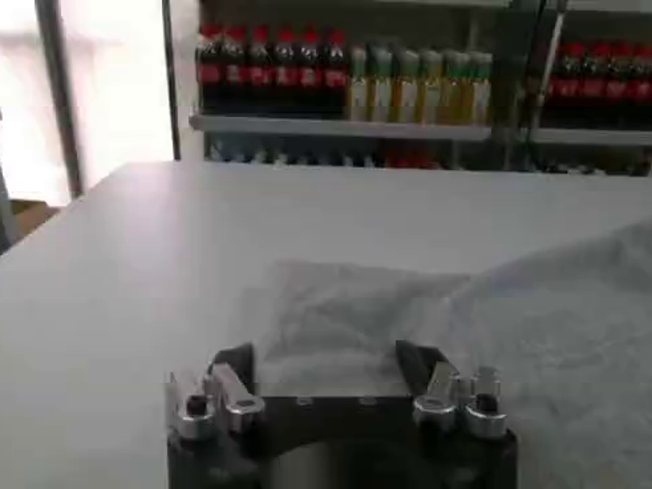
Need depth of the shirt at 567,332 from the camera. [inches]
Roughly 10.5 inches.
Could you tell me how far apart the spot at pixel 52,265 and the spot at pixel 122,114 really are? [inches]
Roughly 69.3 inches.
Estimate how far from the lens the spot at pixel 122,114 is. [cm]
Roughly 182.9 centimeters.
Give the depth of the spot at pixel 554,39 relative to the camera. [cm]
Roughly 112.9 centimeters.
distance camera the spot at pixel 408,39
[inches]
Roughly 61.6 inches.
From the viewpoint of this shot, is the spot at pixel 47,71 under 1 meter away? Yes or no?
No.
